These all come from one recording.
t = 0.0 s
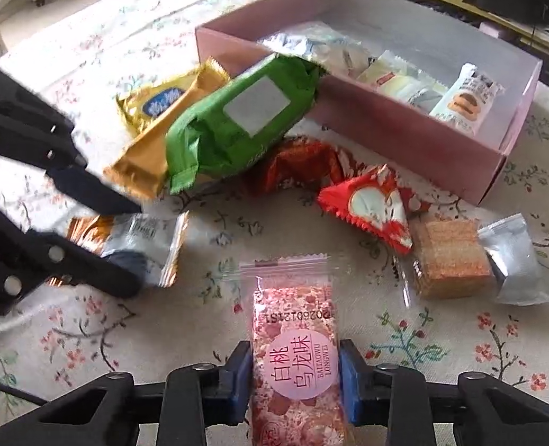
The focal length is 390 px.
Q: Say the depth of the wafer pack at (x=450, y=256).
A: 7.1 in from the camera.
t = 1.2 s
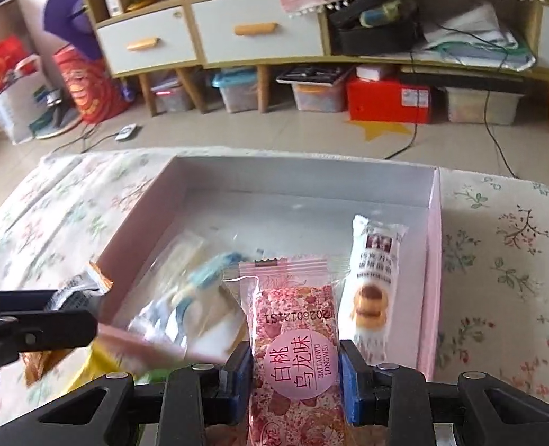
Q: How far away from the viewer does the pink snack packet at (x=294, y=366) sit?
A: Its depth is about 4.7 in.
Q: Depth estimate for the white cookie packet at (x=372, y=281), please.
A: Depth: 9.9 in.
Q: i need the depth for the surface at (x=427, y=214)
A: Somewhere near 12.8 in.
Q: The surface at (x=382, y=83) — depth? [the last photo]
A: Approximately 38.0 in.
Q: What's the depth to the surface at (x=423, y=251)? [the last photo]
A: 11.7 in from the camera.
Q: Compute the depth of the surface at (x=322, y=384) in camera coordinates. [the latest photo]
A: 4.5 in from the camera.
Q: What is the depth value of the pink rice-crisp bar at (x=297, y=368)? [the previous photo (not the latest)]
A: Somewhere near 4.6 in.
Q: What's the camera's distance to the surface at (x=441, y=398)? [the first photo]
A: About 3.1 in.
